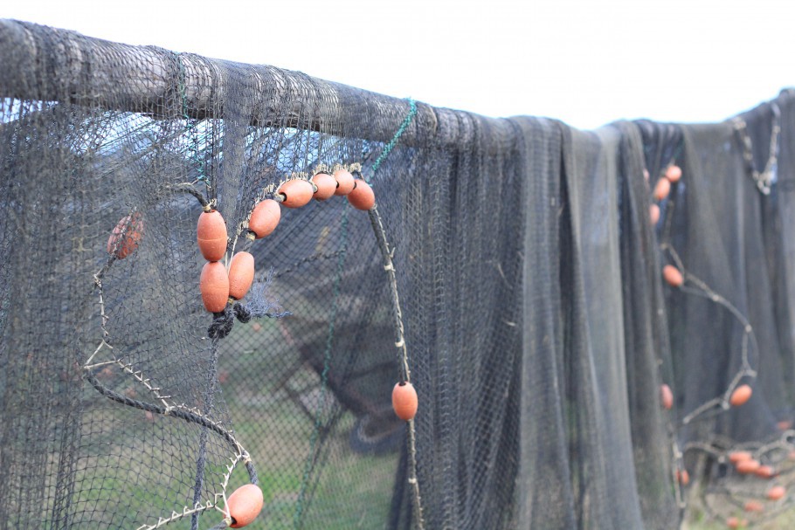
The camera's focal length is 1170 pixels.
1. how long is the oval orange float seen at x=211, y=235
roughly 0.10 meters
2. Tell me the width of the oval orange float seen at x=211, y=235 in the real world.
roughly 0.06 meters
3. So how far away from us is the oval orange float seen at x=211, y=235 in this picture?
roughly 2.29 meters
